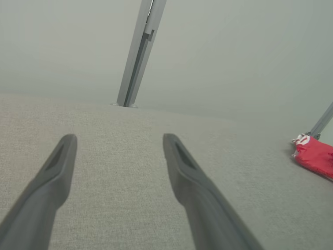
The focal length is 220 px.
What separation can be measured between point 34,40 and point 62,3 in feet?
0.391

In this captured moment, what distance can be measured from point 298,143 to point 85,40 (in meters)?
0.556

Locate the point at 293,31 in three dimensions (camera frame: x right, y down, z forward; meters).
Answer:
(0.431, -0.322, 0.811)

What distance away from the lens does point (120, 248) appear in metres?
0.193

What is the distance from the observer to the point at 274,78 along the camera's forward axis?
35.53 inches

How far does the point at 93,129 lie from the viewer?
12.80 inches

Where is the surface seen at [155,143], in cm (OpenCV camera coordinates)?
(-2.0, 2.9, 34.9)

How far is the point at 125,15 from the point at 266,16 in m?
0.464

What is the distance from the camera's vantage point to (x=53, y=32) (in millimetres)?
511

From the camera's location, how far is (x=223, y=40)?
0.733 meters

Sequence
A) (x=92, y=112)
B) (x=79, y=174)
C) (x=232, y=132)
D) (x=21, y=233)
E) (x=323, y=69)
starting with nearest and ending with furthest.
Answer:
(x=21, y=233) < (x=79, y=174) < (x=92, y=112) < (x=232, y=132) < (x=323, y=69)

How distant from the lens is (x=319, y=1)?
0.778 meters

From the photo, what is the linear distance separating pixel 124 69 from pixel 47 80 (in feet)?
0.760

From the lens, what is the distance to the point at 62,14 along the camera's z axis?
49.6cm

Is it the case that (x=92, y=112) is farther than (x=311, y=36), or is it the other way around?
(x=311, y=36)

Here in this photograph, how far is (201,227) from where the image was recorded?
7.1 centimetres

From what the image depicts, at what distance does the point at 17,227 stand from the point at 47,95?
2.082 ft

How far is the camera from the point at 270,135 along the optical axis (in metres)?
0.565

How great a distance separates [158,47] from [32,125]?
0.481m

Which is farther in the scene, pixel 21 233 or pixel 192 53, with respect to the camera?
pixel 192 53

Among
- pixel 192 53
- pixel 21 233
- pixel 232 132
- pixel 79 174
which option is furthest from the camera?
pixel 192 53

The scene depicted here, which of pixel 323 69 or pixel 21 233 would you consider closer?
pixel 21 233

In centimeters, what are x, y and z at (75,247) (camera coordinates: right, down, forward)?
(-7.6, 10.4, 17.7)
